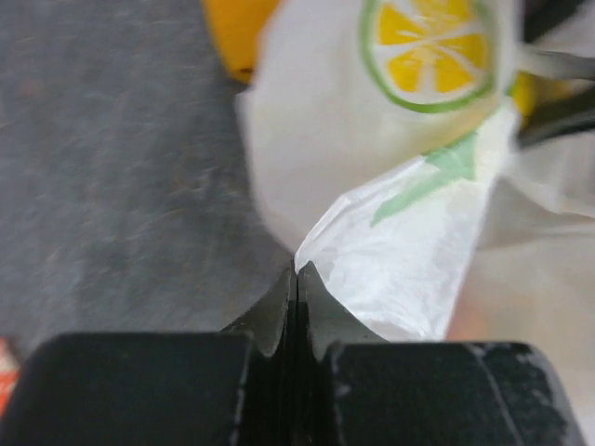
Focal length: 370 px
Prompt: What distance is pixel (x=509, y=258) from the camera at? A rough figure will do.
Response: 9 in

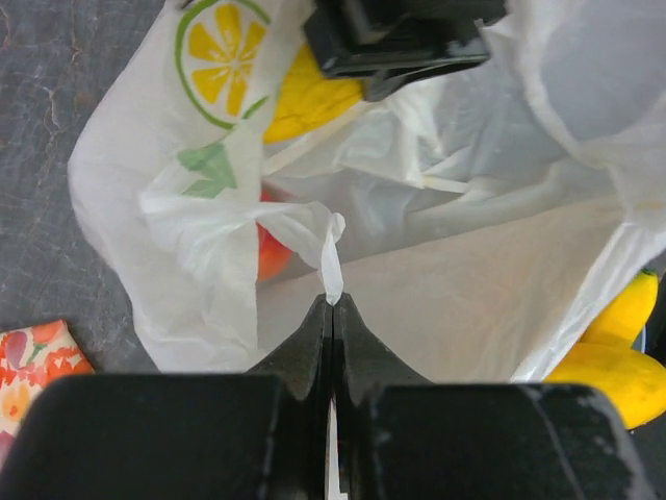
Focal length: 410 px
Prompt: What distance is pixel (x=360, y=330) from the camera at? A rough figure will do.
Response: 4 in

